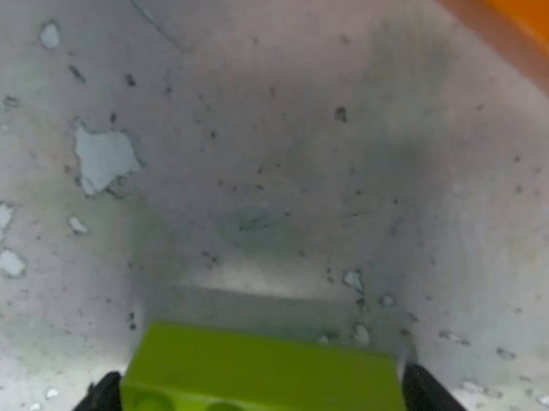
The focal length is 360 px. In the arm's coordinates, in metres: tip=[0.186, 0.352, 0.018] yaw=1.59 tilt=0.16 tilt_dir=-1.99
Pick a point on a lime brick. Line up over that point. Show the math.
Lime brick: at (266, 401)
Going straight down, the gripper lands at: (258, 383)
Gap right in the picture ≈ 0.003 m
Gap up in the picture ≈ 0.011 m (measured parallel to the ground, though from here the point appears below the landing spot)
Picture right, in the arm's axes = (cos(yaw), sin(yaw)) = (cos(1.59), sin(1.59)) = (-0.019, 1.000)
Picture up, in the arm's axes = (-sin(yaw), cos(yaw)) = (-1.000, -0.019)
Move = gap right × picture right + gap up × picture up = 0.003 × (-0.019, 1.000) + 0.011 × (-1.000, -0.019) = (-0.011, 0.003) m
Goal = tip + move = (0.186, 0.352) + (-0.011, 0.003) = (0.175, 0.355) m
Length of the move = √((-0.011)² + 0.003²) = 0.011 m
Lined up before moving (within 0.02 m)? 0.011 < 0.02, so yes
